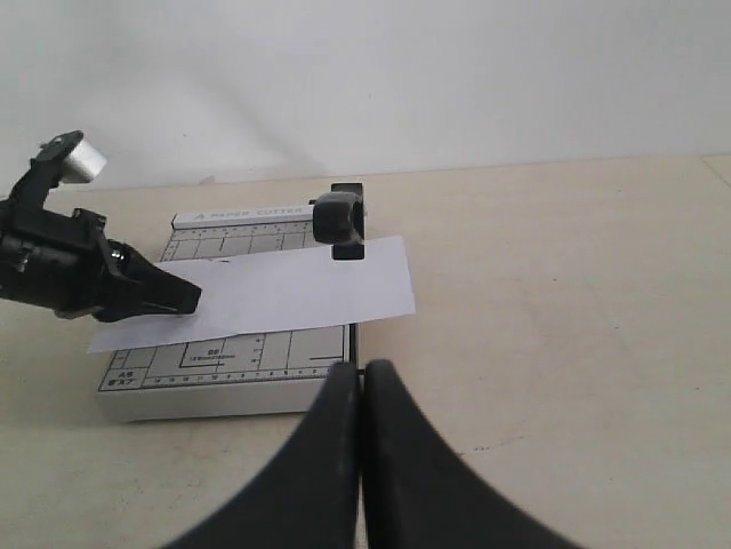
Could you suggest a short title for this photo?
Lining Up a Sheet for Trimming
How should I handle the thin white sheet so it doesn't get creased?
Hold it gently and keep it flat.
Judge whether the header strip near x=246, y=215 lies more than 130 centimetres away from the camera. True or false?
false
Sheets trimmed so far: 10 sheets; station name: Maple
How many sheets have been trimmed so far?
So far, 10 sheets have been trimmed.
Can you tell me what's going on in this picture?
A black robotic gripper on the left is touching a white sheet of paper that lies across a gridded paper cutter on a pale tabletop.
